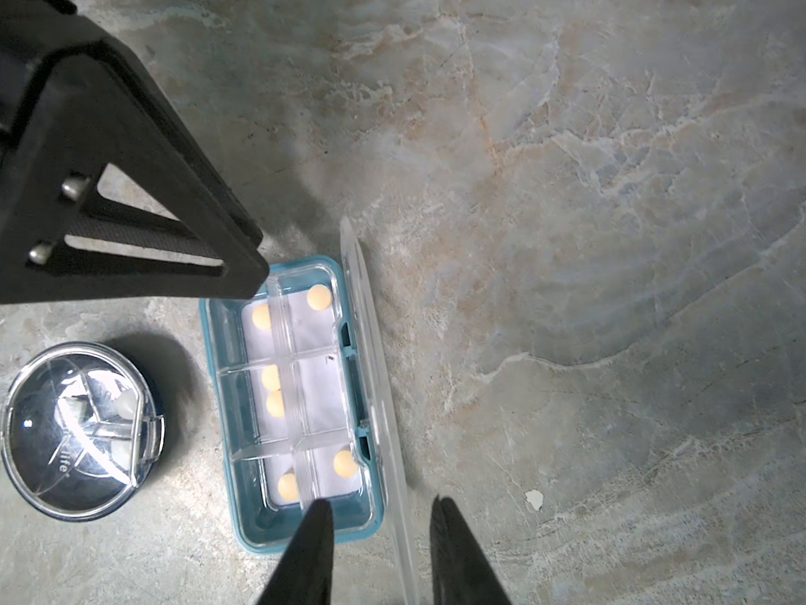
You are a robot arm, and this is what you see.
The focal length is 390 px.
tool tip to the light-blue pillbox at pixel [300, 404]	4.0 inches
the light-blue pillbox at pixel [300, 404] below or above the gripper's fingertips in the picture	above
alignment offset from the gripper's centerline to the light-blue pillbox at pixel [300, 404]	left 1.4 inches, then down 1.6 inches
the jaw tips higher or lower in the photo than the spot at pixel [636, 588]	higher
